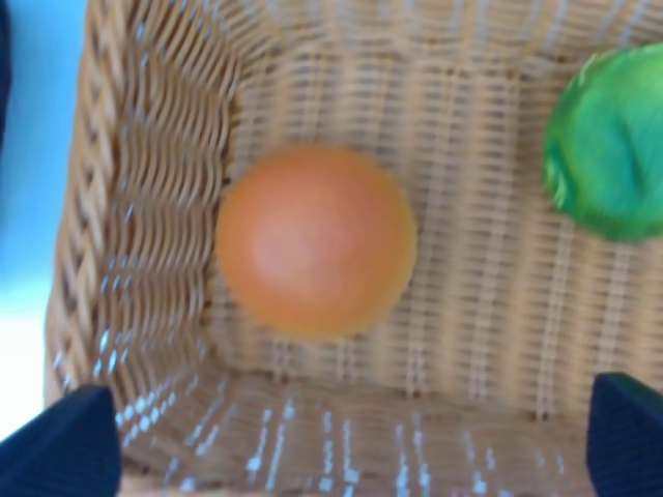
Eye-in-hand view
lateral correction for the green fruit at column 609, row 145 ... right
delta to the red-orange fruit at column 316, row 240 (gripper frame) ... left 8 millimetres, up 7 millimetres, forward 72 millimetres
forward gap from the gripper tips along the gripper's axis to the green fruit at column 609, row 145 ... 85 millimetres
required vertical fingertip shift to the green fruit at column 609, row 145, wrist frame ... up 32 millimetres
